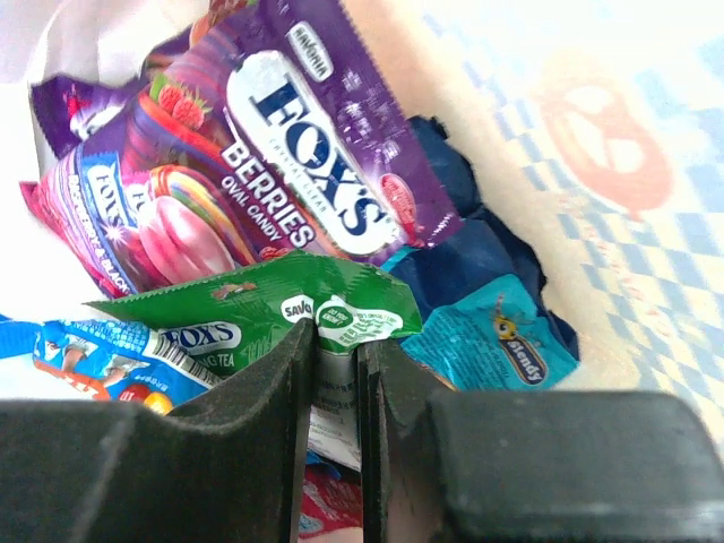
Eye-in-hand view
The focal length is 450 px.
<question>Guess how far point (231, 240) is from the lens. Give it in cm. Format: JSON</question>
<answer>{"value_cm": 19.2}</answer>
<question>Which is the more faraway one, point (457, 286) or point (190, 324)? Format: JSON</question>
<answer>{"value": "point (457, 286)"}</answer>
<question>What's the camera depth reading for point (427, 164) in cm? Format: JSON</question>
<answer>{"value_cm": 20.3}</answer>
<question>Depth to point (80, 248), please. Give it in cm. Format: JSON</question>
<answer>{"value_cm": 20.4}</answer>
<question>Please estimate how far point (184, 516) lies from point (457, 286). Give it in cm. Format: JSON</question>
<answer>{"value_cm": 20.4}</answer>
<question>Camera distance of point (296, 84) in cm? Format: JSON</question>
<answer>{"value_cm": 19.0}</answer>
<question>Estimate depth: point (184, 516). Give it in cm. Format: JSON</question>
<answer>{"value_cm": 3.5}</answer>
<question>Find the real distance, not the image one, between point (427, 164) and point (296, 84). Give it in cm. Format: JSON</question>
<answer>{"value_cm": 6.7}</answer>
